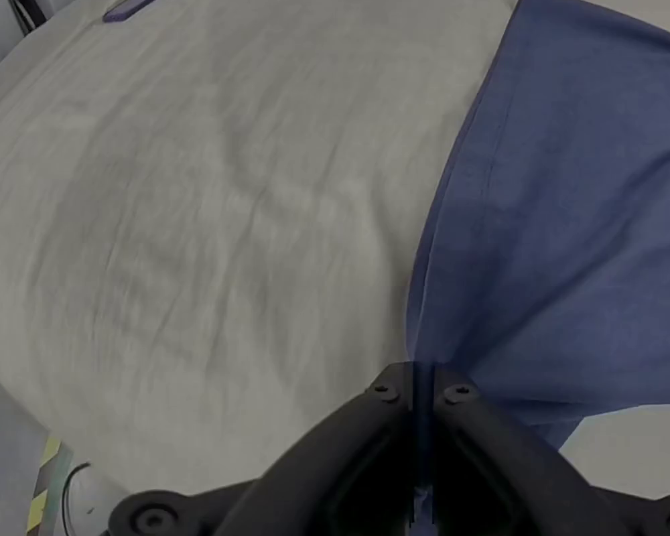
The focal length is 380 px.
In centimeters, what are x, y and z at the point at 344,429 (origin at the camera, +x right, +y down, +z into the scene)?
(0.1, 3.6, 8.1)

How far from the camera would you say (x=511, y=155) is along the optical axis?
0.646 ft

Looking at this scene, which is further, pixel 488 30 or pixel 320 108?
pixel 488 30

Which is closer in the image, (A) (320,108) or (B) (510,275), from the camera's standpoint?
(B) (510,275)

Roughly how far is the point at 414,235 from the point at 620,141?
0.16m

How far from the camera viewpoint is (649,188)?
0.17 meters

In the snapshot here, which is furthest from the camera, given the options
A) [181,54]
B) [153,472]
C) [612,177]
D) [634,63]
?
[181,54]

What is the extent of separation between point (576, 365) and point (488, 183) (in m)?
0.11

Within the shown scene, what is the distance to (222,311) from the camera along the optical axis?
190 mm

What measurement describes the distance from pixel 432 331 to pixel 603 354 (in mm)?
80

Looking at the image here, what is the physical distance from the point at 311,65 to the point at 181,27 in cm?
22.0

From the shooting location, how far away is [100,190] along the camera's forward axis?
0.25m

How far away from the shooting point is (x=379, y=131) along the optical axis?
23.2 centimetres

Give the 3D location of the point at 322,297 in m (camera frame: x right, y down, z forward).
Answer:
(-0.006, 0.014, 0.185)

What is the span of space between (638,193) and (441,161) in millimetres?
123

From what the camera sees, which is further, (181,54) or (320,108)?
(181,54)

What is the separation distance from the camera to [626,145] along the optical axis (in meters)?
0.18

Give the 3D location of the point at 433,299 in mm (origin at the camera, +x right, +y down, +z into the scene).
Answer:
(43, 15, 167)

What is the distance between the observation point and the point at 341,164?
0.732 ft

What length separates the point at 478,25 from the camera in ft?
0.93

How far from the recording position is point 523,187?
185 mm

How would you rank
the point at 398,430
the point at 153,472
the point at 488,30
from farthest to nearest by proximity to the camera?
the point at 488,30
the point at 153,472
the point at 398,430

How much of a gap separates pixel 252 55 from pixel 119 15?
0.36 meters
